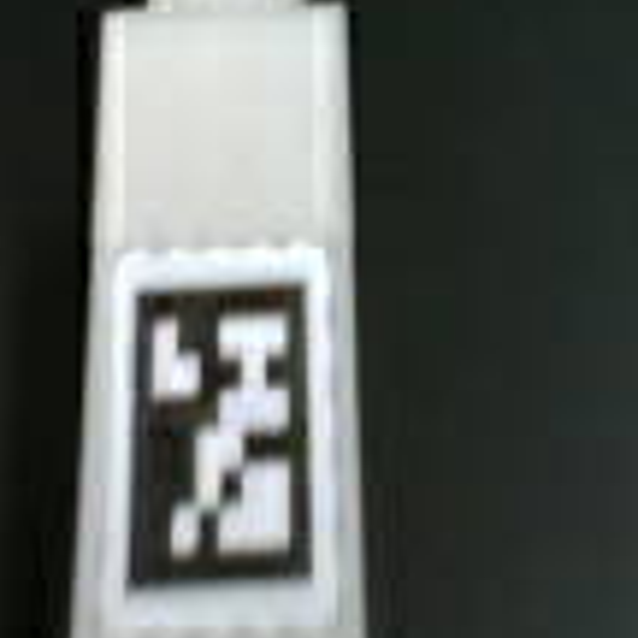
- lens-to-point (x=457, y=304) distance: 14 centimeters
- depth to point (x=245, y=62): 11 centimeters
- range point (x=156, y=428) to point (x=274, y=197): 2 centimeters
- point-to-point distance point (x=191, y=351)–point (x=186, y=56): 2 centimeters
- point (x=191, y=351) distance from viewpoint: 10 centimeters
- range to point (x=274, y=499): 10 centimeters
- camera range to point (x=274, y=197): 11 centimeters
